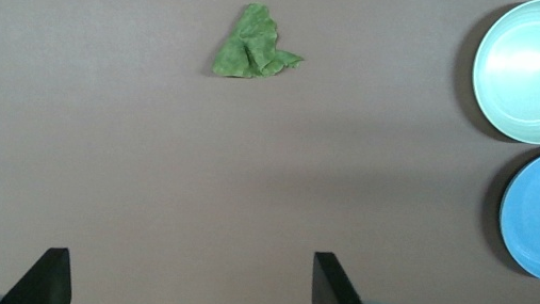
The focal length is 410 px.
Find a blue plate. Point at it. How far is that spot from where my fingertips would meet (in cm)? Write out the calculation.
Where the fingertips would meet: at (192, 271), depth ≈ 16.4 cm
Blue plate: at (528, 206), depth ≈ 57.9 cm
Ahead = object depth - fingertip depth = 57.9 - 16.4 = 41.5 cm
Right of the fingertips ≈ 45.0 cm
Down from the fingertips ≈ 6.6 cm
Total distance = √(ahead² + right² + down²) = √(41.5² + 45.0² + 6.6²) = 61.6 cm
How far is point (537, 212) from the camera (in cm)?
58.0
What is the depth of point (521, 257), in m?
0.578
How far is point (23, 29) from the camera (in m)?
0.583
